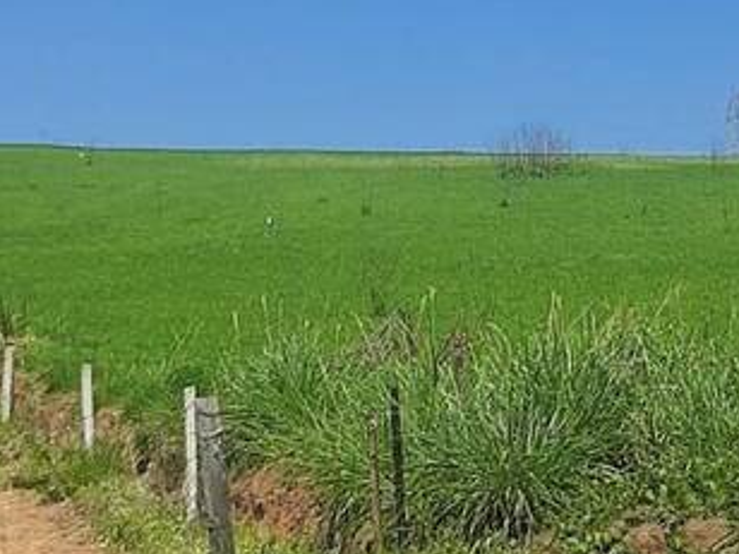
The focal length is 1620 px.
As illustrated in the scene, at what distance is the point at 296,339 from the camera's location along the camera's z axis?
49.4 ft

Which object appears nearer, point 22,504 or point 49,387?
point 22,504

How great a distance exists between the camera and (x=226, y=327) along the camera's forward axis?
2354 centimetres

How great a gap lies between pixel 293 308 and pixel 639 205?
2633 centimetres

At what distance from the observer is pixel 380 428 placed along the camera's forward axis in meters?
12.2

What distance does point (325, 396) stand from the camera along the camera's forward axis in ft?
44.9

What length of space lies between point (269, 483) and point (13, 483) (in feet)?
14.6

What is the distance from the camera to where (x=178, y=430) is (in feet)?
52.1

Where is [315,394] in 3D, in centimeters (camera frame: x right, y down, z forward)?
(-46, 101, 1384)

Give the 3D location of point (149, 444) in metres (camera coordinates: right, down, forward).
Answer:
(-2.17, 1.66, 16.06)

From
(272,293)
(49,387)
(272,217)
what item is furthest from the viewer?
(272,217)

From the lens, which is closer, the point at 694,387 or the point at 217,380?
the point at 694,387

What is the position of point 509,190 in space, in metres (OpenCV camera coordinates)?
(5.13, -3.14, 59.35)

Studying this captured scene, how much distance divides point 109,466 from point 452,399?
208 inches

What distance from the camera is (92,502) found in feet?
49.2

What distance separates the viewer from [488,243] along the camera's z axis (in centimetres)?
3867

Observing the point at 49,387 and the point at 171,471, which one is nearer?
the point at 171,471

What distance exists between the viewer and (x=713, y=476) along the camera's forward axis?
10335mm

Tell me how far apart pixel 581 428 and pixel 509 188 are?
49.6 m

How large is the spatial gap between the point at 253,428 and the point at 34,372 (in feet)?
24.7

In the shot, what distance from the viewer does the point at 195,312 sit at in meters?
26.0

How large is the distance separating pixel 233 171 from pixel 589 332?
64.9 metres

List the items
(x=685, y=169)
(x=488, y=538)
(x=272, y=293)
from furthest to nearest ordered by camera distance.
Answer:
(x=685, y=169)
(x=272, y=293)
(x=488, y=538)
